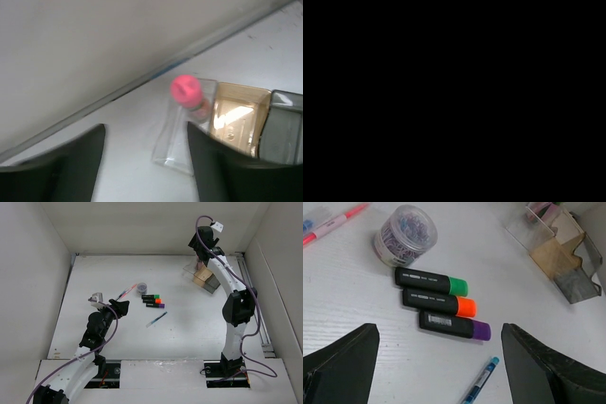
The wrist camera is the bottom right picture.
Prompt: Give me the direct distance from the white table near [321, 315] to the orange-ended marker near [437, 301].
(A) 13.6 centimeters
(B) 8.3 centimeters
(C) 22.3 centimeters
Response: (A)

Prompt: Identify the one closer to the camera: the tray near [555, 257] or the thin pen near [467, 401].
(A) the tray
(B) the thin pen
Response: (B)

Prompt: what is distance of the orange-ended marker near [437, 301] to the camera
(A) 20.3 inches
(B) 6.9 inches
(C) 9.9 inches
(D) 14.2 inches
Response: (D)

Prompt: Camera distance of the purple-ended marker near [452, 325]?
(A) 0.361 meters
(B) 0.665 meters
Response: (A)

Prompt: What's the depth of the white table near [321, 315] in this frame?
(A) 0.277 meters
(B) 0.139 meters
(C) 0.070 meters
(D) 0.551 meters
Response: (A)

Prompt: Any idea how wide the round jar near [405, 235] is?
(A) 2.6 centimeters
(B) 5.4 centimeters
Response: (B)

